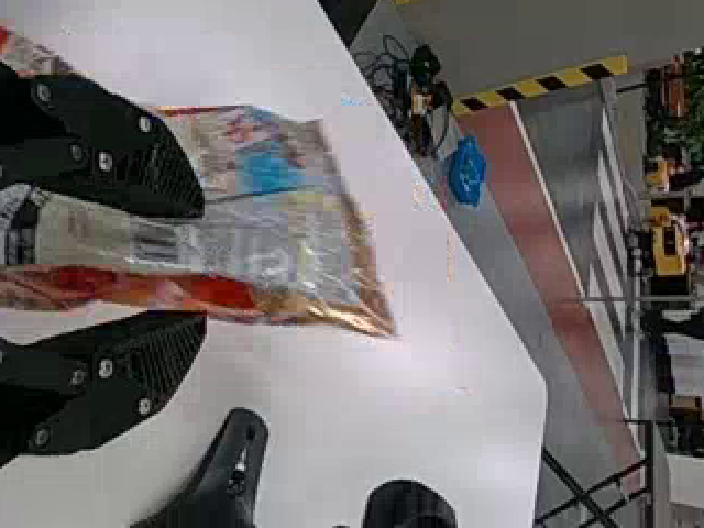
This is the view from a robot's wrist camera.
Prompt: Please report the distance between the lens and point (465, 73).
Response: approx. 222.7 centimeters

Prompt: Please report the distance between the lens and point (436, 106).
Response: approx. 215.1 centimeters

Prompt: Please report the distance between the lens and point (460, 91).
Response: approx. 230.4 centimeters

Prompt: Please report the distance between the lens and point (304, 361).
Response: approx. 45.1 centimeters

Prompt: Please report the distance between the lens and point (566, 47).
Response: approx. 196.9 centimeters

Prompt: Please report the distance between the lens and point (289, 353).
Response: approx. 43.7 centimeters

